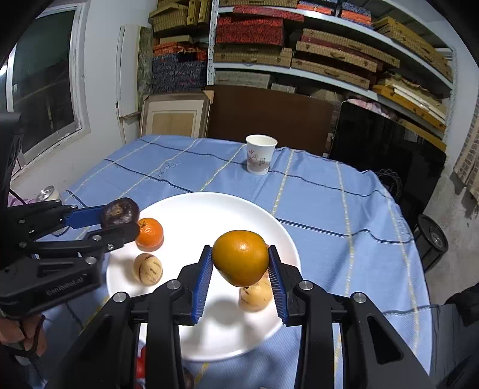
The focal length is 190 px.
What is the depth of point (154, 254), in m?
0.25
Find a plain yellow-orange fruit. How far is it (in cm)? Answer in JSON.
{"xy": [240, 255], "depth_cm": 10.4}
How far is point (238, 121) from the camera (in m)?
1.20
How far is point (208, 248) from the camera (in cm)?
11.6
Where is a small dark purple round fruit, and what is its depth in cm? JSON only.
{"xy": [122, 211], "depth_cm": 14.3}
